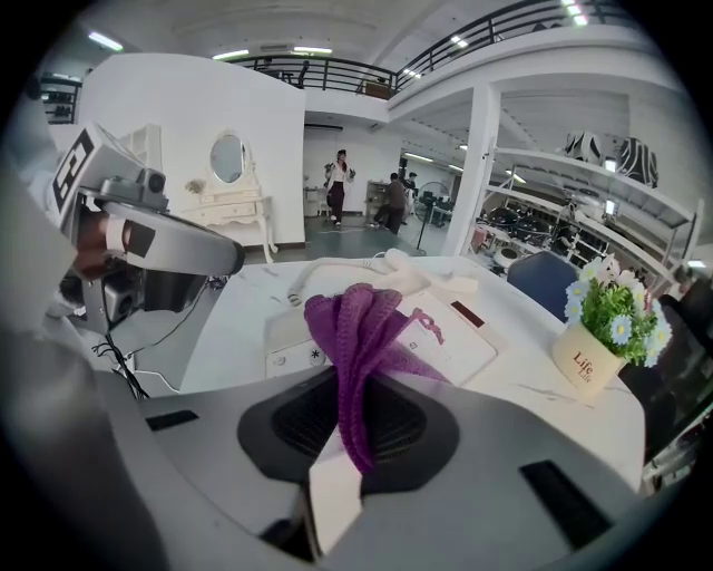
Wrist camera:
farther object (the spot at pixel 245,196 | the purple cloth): the spot at pixel 245,196
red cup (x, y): no red cup in view
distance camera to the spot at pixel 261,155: 5.2 ft
